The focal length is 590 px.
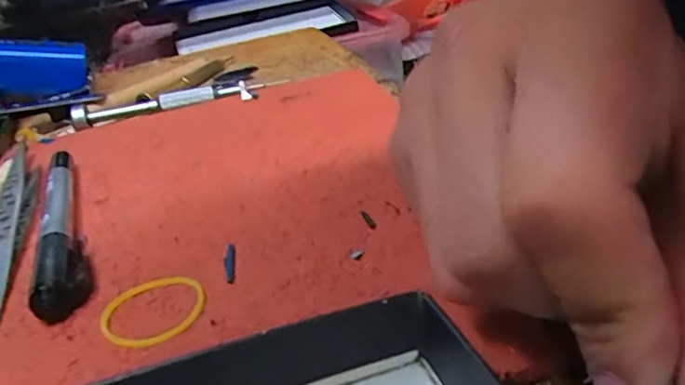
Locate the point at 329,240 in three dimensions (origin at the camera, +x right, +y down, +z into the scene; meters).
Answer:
(-0.004, 0.015, 0.190)

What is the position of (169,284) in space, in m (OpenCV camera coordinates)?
(-0.053, 0.028, 0.181)

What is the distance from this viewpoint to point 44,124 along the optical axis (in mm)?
353

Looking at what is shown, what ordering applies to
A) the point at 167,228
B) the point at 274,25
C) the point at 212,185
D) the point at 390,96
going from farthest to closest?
the point at 274,25, the point at 390,96, the point at 212,185, the point at 167,228

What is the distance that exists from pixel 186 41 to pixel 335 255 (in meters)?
0.46

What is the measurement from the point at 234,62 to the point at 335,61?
0.253 ft

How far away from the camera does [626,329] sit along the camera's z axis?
0.10 metres

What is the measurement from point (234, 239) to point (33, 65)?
25.4 centimetres

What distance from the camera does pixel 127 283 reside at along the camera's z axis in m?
0.19

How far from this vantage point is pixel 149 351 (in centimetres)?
15.5

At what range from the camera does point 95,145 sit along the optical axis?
30.0cm

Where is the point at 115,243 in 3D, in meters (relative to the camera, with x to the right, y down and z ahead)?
(-0.081, 0.018, 0.209)

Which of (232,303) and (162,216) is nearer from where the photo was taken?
(232,303)

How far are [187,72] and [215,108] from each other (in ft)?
0.25

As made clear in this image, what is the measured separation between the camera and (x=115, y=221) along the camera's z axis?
0.731 feet

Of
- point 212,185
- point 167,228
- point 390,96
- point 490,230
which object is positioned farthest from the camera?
point 390,96

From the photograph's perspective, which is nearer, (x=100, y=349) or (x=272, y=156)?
(x=100, y=349)

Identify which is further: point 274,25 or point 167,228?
point 274,25

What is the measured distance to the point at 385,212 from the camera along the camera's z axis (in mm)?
200

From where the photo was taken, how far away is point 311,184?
227mm

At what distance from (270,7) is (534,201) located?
536 millimetres

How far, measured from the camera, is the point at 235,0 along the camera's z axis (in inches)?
22.21

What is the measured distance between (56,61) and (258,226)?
0.25 metres
